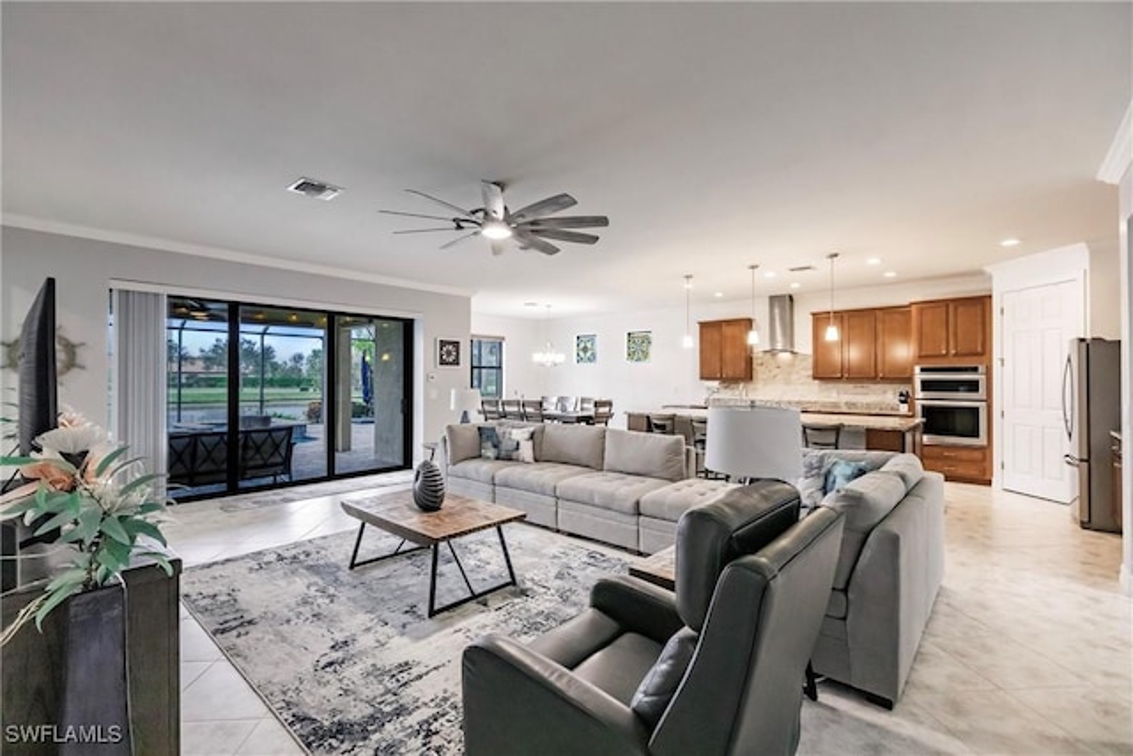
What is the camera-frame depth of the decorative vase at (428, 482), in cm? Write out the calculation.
Edges: (428, 459), (428, 512)
Real span across the line of sight ≈ 35.3 cm
Span in the image = 512 − 459 = 53 px
Focal length ≈ 500 px
Depth = focal length × real span ÷ span in the image = 500 × 35.3 ÷ 53 = 333.0 cm
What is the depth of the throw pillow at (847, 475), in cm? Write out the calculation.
Edges: (821, 489), (865, 462)
Real span across the line of sight ≈ 29.4 cm
Span in the image = √((865 − 821)² + (489 − 462)²) = 52 px
Depth = focal length × real span ÷ span in the image = 500 × 29.4 ÷ 52 = 282.7 cm
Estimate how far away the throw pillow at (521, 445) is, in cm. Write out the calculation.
Edges: (524, 427), (524, 462)
Real span across the line of sight ≈ 36.4 cm
Span in the image = 462 − 427 = 35 px
Depth = focal length × real span ÷ span in the image = 500 × 36.4 ÷ 35 = 520.0 cm
